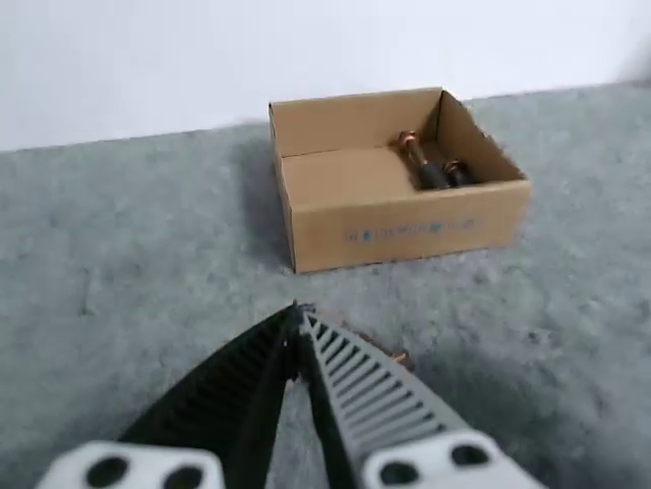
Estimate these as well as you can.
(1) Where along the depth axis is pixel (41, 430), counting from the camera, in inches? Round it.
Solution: 9
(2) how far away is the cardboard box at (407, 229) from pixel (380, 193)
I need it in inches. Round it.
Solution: 3
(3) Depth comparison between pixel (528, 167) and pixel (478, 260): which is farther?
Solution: pixel (528, 167)
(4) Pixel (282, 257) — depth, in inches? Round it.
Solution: 12
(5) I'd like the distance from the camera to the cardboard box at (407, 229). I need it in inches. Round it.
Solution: 11
